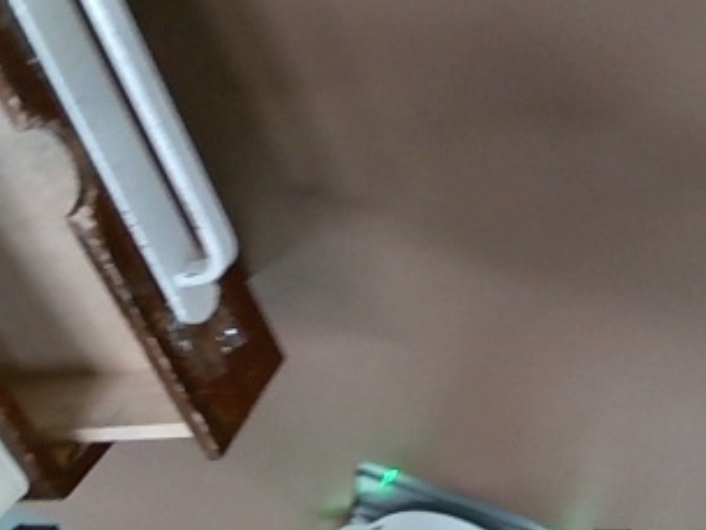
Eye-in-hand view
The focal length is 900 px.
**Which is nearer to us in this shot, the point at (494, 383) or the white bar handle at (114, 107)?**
The white bar handle at (114, 107) is nearer.

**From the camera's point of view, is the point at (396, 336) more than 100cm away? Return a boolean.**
False

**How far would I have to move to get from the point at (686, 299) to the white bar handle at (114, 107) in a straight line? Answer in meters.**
My estimate is 0.330m.

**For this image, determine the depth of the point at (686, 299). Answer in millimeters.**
About 511mm from the camera.

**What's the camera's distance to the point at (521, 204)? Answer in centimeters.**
The camera is 51.7cm from the point at (521, 204).

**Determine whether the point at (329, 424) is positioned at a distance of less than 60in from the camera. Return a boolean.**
True

